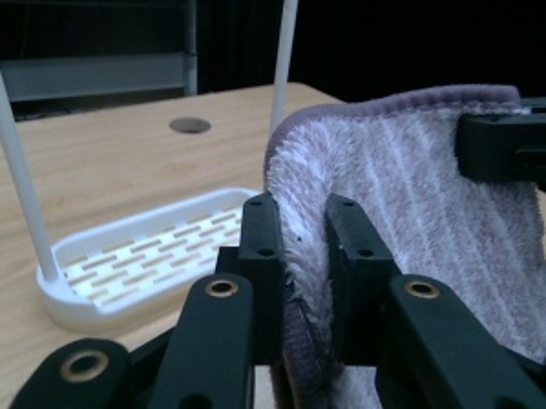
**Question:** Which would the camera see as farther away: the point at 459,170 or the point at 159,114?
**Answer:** point at 159,114

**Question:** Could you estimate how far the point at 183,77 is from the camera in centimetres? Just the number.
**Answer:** 178.2

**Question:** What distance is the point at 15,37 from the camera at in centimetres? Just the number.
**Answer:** 152.3

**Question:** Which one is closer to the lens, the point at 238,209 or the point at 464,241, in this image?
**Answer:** point at 464,241

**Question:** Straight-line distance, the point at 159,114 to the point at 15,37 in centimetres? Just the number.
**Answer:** 147.7

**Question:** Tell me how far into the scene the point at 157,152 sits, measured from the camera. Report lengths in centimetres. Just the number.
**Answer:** 39.9

